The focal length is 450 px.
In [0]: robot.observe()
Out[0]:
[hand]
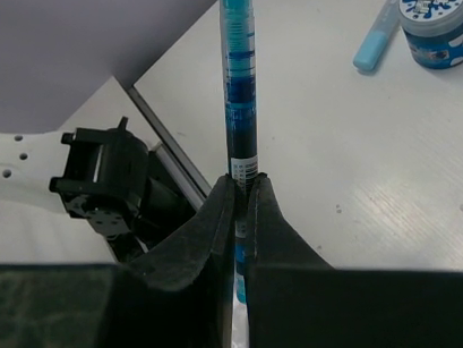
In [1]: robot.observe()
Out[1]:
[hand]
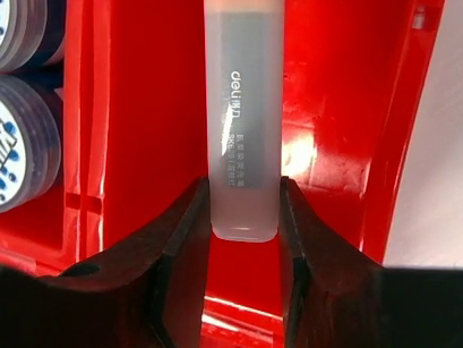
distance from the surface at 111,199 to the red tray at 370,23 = 13.9 cm.
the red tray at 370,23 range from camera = 19.7 cm.
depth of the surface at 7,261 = 21.4 cm.
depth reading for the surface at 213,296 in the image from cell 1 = 18.4 cm.
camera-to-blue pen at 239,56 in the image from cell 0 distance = 12.3 cm.
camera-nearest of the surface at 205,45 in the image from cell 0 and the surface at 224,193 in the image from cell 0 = The surface at 224,193 in the image from cell 0.
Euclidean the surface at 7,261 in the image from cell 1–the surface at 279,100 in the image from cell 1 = 15.4 cm.
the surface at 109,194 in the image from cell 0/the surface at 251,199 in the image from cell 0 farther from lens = The surface at 109,194 in the image from cell 0.
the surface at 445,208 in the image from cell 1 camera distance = 21.4 cm.
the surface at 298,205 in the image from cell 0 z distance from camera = 44.3 cm.
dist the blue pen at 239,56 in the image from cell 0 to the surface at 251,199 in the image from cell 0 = 4.0 cm.
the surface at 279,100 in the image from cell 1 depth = 13.4 cm.
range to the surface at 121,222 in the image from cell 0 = 42.2 cm.
